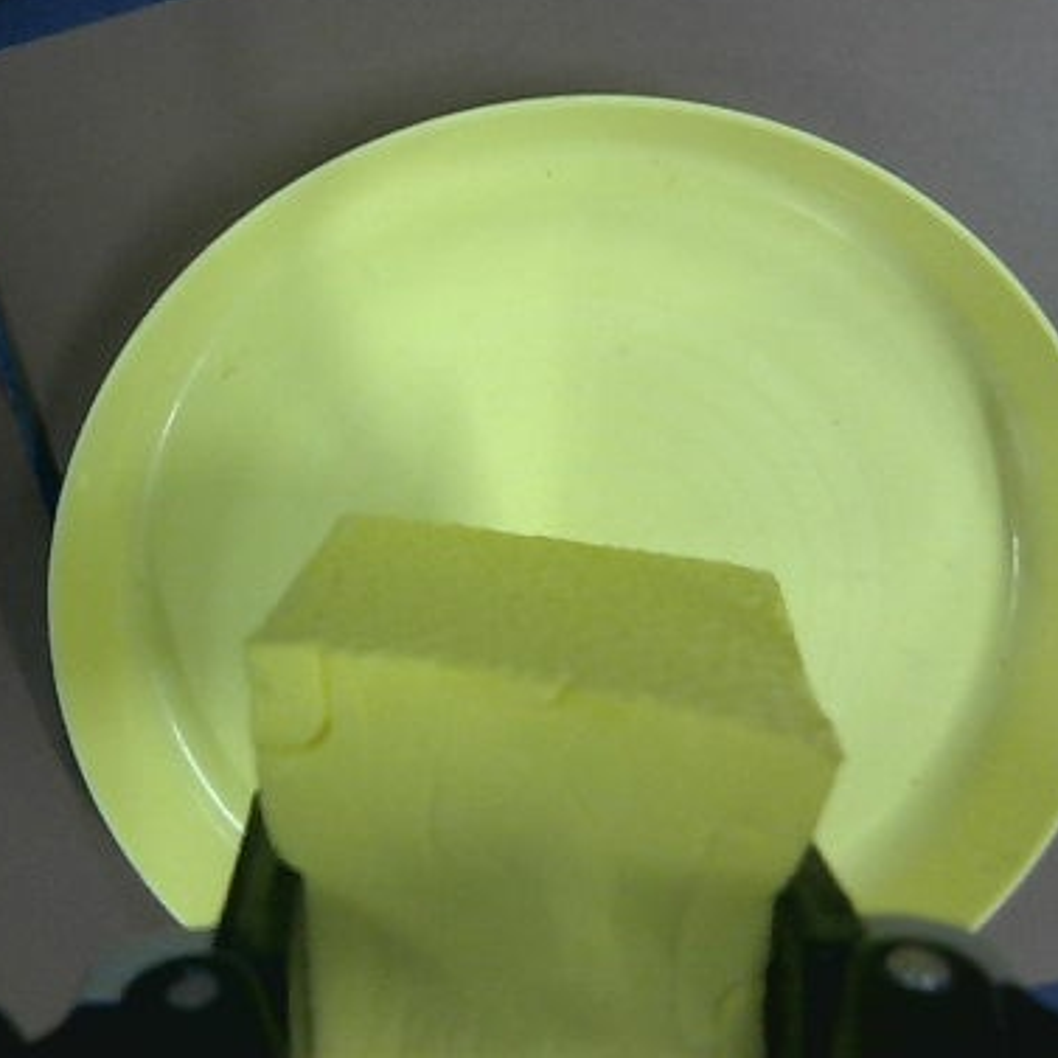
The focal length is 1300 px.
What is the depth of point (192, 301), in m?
0.236
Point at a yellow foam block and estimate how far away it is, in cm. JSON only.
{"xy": [537, 823], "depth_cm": 13.0}
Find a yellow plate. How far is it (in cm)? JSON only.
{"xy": [357, 388], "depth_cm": 24.2}
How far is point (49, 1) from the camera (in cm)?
23.1
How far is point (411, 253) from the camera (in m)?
0.235
